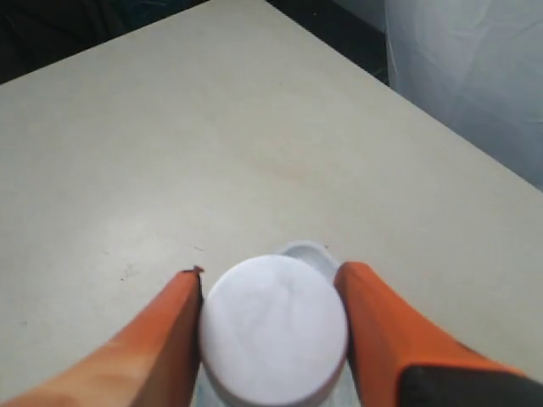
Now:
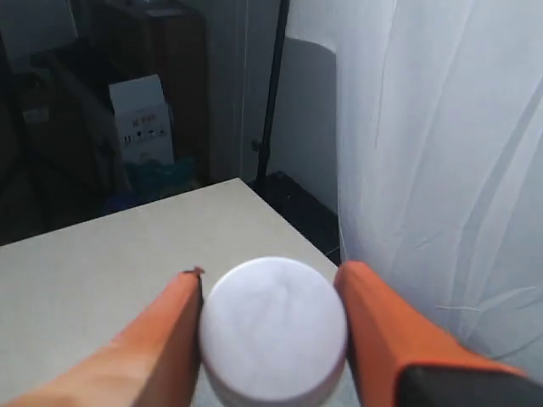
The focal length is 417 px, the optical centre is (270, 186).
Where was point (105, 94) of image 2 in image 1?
out of view
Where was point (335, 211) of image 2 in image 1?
[376, 25]
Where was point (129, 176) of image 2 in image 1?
[120, 14]
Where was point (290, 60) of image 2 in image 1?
out of view
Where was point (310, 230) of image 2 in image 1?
[345, 52]
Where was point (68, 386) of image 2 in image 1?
on the gripper
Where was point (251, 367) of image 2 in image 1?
moved
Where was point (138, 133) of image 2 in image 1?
out of view
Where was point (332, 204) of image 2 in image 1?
[372, 17]
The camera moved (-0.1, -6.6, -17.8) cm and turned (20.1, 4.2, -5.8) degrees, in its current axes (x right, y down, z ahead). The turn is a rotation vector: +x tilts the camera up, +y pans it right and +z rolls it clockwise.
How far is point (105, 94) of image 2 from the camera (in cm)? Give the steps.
In image 1: out of view, so can't triangulate
Depth by eye ≈ 157.3 cm
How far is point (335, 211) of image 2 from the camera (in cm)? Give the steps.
In image 1: (376, 25)
Lens distortion: small
With the camera's turn undone = (376, 25) rotated by (-20.1, -4.2, 5.8) degrees = (346, 189)
Parallax in y = 189 - 211 = -22 px
Pixels from centre = 189 - 186 = 3 px
Depth = (focal length × move down - pixels from centre × move ahead) / parallax = (417 × (-6.6) - 3 × (-17.8)) / (-22) = (-2752.2 - (-53.4)) / (-22) = -2698.8 / (-22) = 122.7 cm
